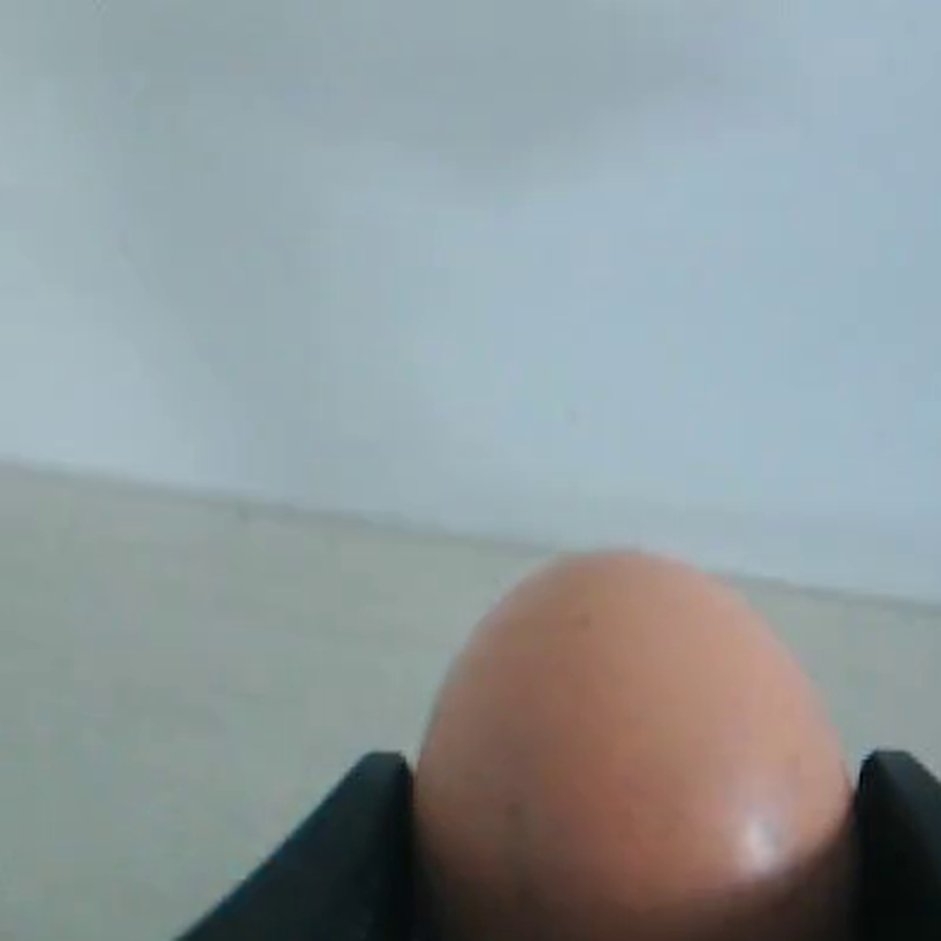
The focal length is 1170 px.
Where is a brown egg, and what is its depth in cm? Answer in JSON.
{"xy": [634, 794], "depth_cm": 9.5}
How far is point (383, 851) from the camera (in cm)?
9.9
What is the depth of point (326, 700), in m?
0.42
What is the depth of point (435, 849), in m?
0.10
